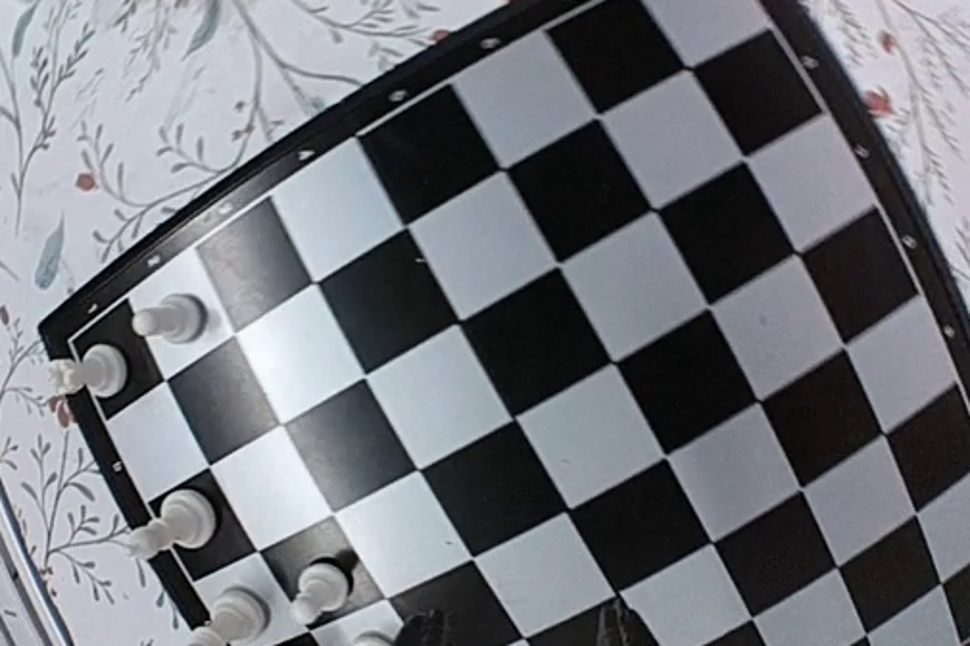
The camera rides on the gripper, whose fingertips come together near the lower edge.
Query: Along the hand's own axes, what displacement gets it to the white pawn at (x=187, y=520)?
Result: Go 0.104 m to the left, 0.052 m down and 0.074 m forward.
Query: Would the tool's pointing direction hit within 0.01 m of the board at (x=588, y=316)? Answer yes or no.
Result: no
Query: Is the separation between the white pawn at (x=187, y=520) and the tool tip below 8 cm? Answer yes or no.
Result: no
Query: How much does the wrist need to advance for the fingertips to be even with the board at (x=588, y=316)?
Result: About 0.102 m along the axis.
